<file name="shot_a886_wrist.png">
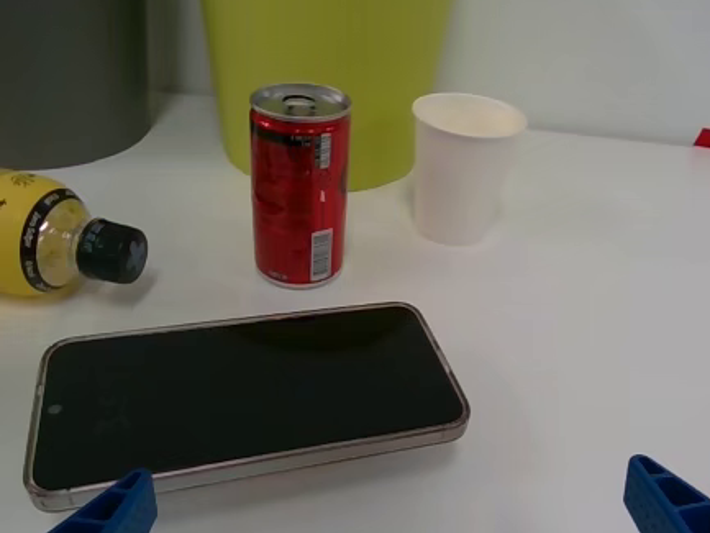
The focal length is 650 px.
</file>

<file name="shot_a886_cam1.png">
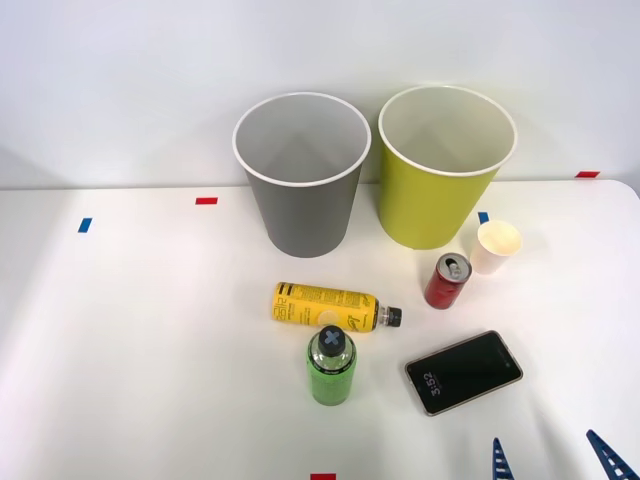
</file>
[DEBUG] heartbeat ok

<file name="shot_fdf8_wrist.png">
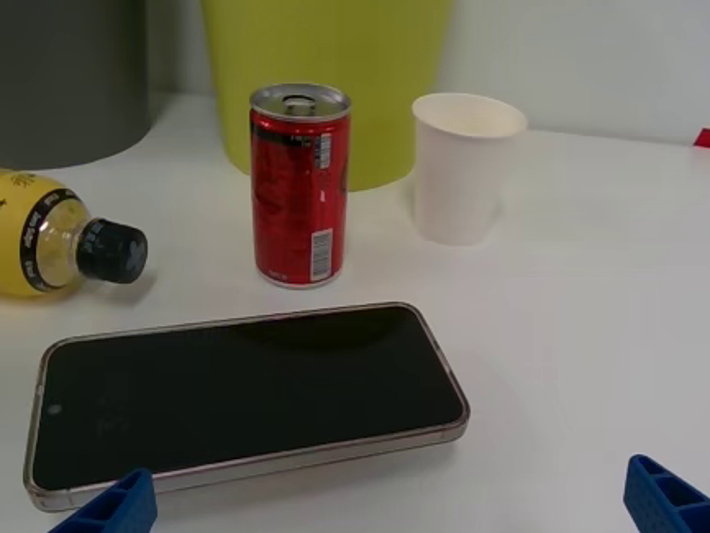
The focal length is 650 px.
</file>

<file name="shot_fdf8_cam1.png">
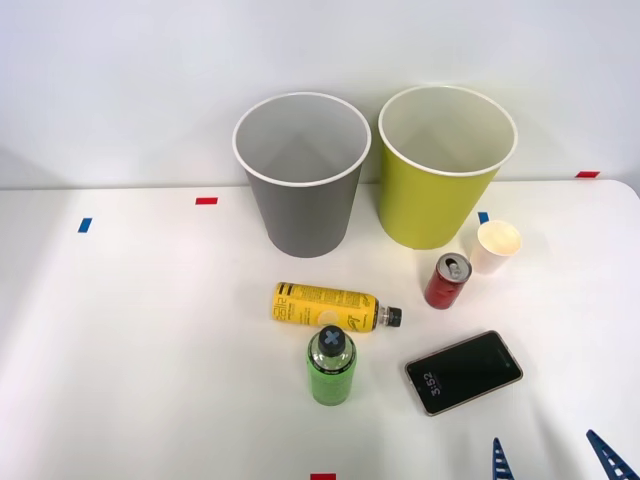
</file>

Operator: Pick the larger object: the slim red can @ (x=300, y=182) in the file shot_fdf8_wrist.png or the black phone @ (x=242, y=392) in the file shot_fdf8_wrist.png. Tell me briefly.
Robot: The black phone is the bigger object.
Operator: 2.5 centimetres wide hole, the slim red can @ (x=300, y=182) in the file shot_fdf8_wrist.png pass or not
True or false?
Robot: false
